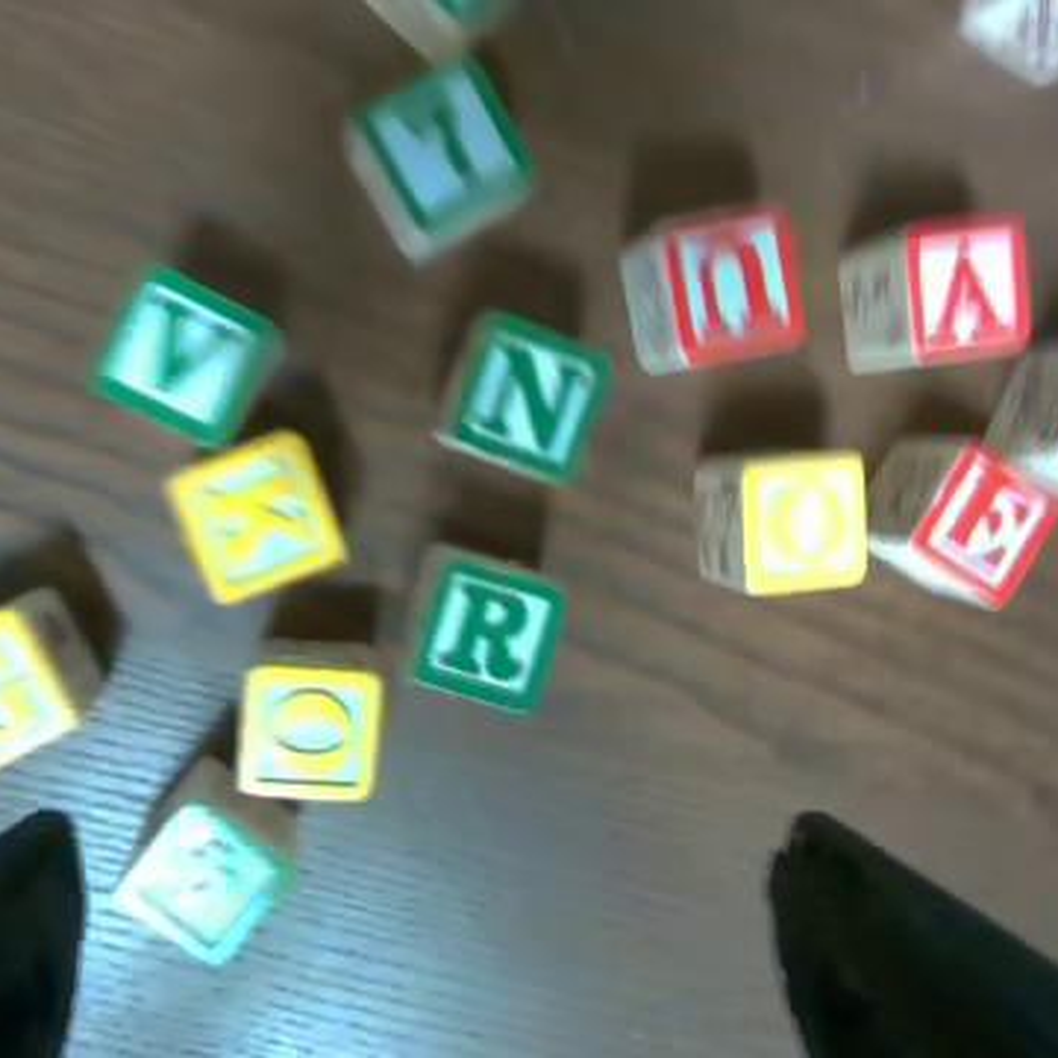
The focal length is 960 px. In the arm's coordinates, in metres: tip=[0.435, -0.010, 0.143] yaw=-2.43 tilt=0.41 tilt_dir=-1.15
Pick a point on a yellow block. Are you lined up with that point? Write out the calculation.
Yellow block: pixel (312, 706)
Spot straight below the gripper: (344, 625)
Gap right in the picture: about -0.008 m
Gap up in the picture: about -0.014 m
Picture right, in the arm's axes = (cos(yaw), sin(yaw)) = (cos(-2.43), sin(-2.43)) = (-0.757, -0.653)
Picture up, in the arm's axes = (-sin(yaw), cos(yaw)) = (0.653, -0.757)
Move = gap right * picture right + gap up * picture up = -0.008 * (-0.757, -0.653) + (-0.014) * (0.653, -0.757) = (-0.003, 0.016) m
Target = tip + move = (0.435, -0.010) + (-0.003, 0.016) = (0.432, 0.006) m
Distance to move = sqrt((-0.003)^2 + 0.016^2) = 0.016 m
Lined up (within 0.02 m)? 0.016 < 0.02, so yes
